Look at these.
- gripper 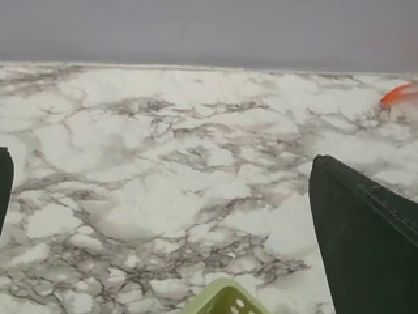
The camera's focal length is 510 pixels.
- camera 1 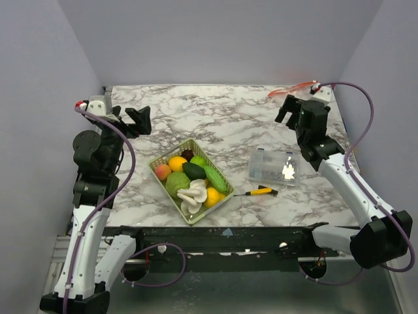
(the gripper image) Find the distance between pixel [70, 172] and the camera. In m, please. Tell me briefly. Approximately 0.602 meters.
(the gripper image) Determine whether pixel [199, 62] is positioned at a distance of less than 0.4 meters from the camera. No.
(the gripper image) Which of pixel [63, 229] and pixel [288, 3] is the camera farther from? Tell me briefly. pixel [288, 3]
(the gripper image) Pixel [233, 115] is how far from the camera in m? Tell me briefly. About 0.729 meters.
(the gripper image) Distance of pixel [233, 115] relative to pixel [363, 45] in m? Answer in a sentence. The distance is about 0.273 meters.
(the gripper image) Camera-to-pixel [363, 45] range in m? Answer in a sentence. I'd estimate 0.837 meters.
